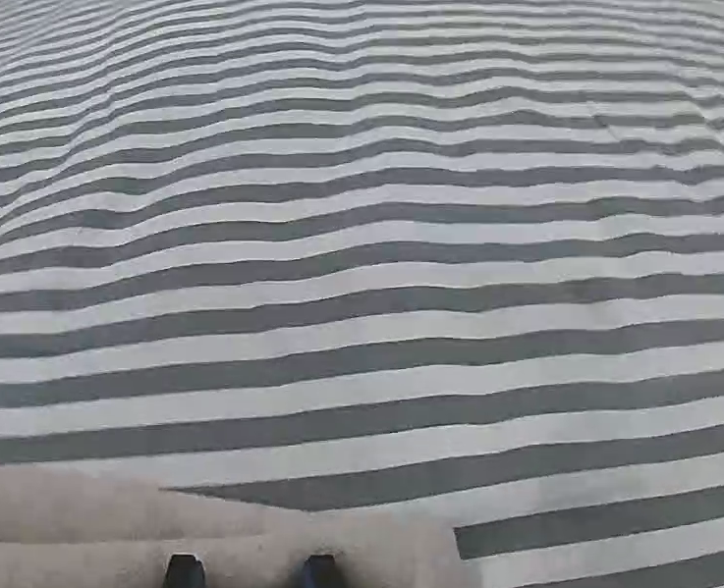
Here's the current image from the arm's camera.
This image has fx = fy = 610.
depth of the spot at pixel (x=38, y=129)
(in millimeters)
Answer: 243 millimetres
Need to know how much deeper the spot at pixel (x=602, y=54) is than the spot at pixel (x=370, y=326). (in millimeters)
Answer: 96 millimetres
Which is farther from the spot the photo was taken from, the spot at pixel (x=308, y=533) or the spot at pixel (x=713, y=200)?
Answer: the spot at pixel (x=713, y=200)
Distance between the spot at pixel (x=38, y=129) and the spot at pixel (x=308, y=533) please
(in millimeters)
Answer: 224 millimetres
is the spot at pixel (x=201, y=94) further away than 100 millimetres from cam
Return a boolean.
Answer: true
